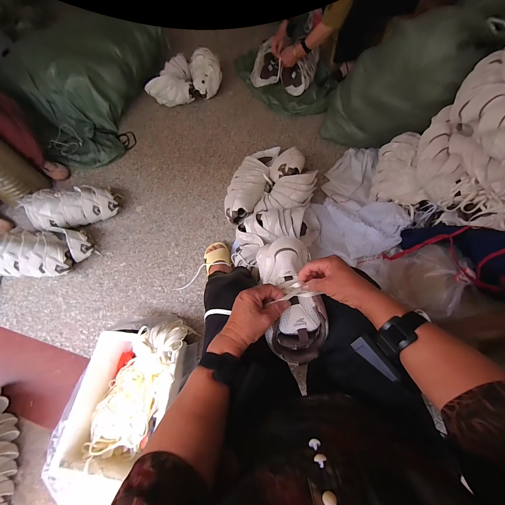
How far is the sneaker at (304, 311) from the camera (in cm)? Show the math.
Opposite edges: (285, 236), (300, 364)
Real size parallel to the image plane: about 24.6 cm
Apparent size = sqrt((300 - 285)^2 + (364 - 236)^2) = 129 px
Focal length: about 240 px
Depth = focal length * real size / apparent size = 240 * 24.6 / 129 = 45.8 cm
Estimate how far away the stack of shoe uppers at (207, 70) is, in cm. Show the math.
Opposite edges: (200, 47), (210, 98)
Real size parallel to the image plane: about 31.3 cm
Apparent size = sqrt((210 - 200)^2 + (98 - 47)^2) = 52 px
Depth = focal length * real size / apparent size = 240 * 31.3 / 52 = 144.5 cm
